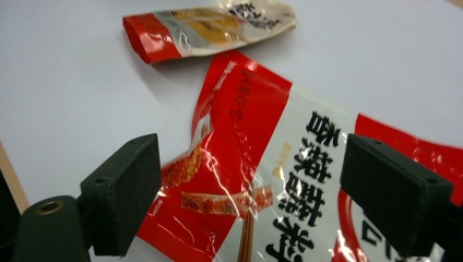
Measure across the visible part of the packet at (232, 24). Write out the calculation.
Physical size ~ 14.5 cm
Edges: (130, 41), (294, 15)
Size in the image = sqrt((294 - 130)**2 + (41 - 15)**2) = 166 px
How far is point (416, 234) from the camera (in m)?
0.066
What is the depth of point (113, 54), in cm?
19.5
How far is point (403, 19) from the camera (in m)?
0.282
